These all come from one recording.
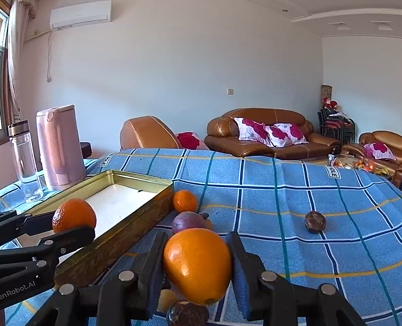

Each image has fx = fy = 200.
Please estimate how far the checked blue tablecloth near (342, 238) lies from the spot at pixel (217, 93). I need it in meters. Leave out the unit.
2.87
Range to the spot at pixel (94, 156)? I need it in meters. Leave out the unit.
2.41
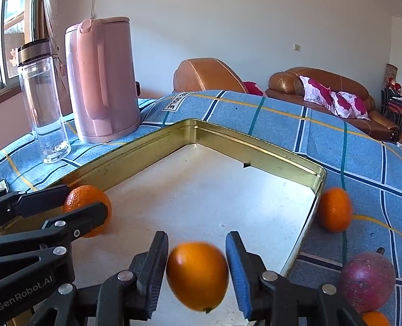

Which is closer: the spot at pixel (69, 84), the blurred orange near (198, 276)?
blurred orange near (198, 276)
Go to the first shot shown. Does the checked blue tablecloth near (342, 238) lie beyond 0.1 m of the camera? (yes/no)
yes
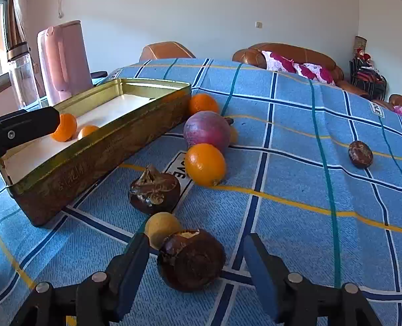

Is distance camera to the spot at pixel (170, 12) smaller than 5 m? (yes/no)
yes
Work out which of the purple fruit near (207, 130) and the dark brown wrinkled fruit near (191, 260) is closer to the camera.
dark brown wrinkled fruit
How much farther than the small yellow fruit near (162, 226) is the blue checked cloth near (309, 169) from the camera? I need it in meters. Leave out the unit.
0.09
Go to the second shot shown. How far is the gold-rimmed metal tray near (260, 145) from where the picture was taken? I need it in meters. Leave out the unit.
0.24
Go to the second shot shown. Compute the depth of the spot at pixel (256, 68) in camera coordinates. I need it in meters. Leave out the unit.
2.35
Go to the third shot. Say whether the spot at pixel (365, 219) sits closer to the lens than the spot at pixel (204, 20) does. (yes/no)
yes
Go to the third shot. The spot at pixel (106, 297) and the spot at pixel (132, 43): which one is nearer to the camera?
spot at pixel (106, 297)
